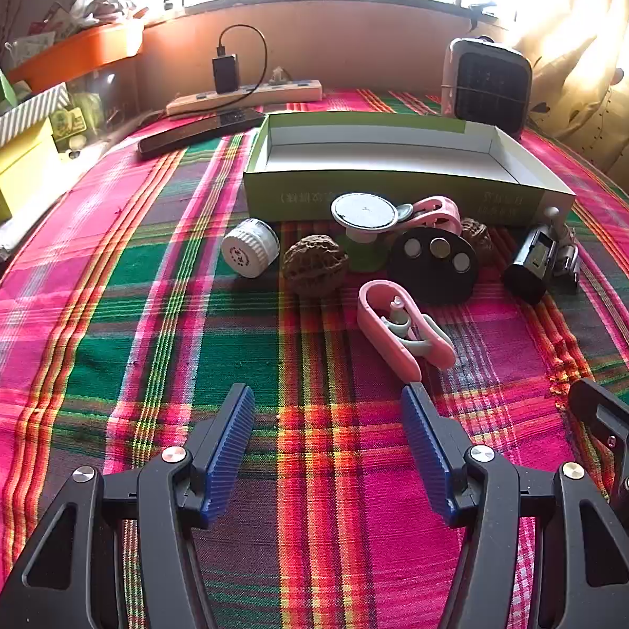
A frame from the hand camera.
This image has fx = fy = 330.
Roughly how far is the black plate near x=434, y=266 from the plaid cloth near x=126, y=319 in the actual scene? I need it in cm. roughly 16.4 cm
need width of the walnut near x=315, y=266
I need it in cm. roughly 3.0 cm
When you look at this photo, can you tell me which of the two, the white jar near x=250, y=248 or the pink clip near x=401, y=330, is positioned farther away from the camera that took it? the white jar
Pick the farther one: the round white disc near x=365, y=212 or the open green box near x=401, y=190. the open green box
